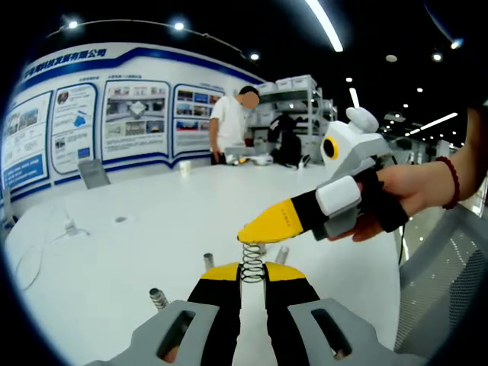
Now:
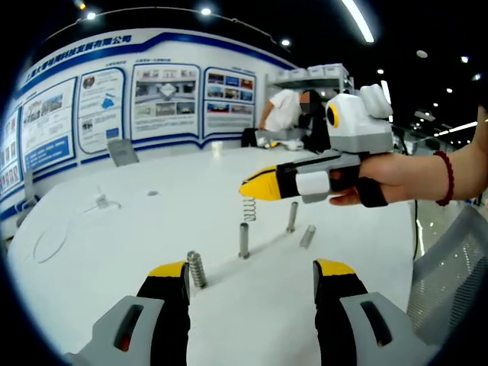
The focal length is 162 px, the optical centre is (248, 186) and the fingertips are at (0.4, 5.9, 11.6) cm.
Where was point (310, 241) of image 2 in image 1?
[284, 261]
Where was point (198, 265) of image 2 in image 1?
[163, 302]
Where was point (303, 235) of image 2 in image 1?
[276, 256]
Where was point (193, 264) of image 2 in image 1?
[157, 302]
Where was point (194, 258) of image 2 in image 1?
[158, 296]
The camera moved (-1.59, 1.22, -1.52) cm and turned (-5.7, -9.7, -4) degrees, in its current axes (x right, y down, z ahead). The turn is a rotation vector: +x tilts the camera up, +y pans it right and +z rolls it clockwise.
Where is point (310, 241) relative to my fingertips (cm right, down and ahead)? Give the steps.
Same point in image 1: (284, 261)
Lens distortion: small
With the camera's turn undone = (284, 261) rotated by (5.7, 9.7, 4) degrees = (307, 249)
Parallax in y = 249 - 241 = 8 px, too small to triangulate
Estimated depth ≈ 25.6 cm
Right of the camera ≈ 10.8 cm
Down from the camera ≈ 9.5 cm
Offset = (right, down, depth) - fingertips = (10.8, 9.5, 25.6) - (0.4, 5.9, 11.6) = (10.4, 3.6, 14.0) cm
If I closed now, would that point be between the fingertips? no
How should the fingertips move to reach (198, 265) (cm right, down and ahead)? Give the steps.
Same point in image 1: (163, 302)
Lens distortion: too large to triangulate
Estimated depth ≈ 15.6 cm
Right of the camera ≈ -5.4 cm
Down from the camera ≈ 8.6 cm
Offset = (right, down, depth) - fingertips = (-5.4, 8.6, 15.6) - (0.4, 5.9, 11.6) = (-5.8, 2.7, 4.0) cm
If I closed now, would that point be between the fingertips? no
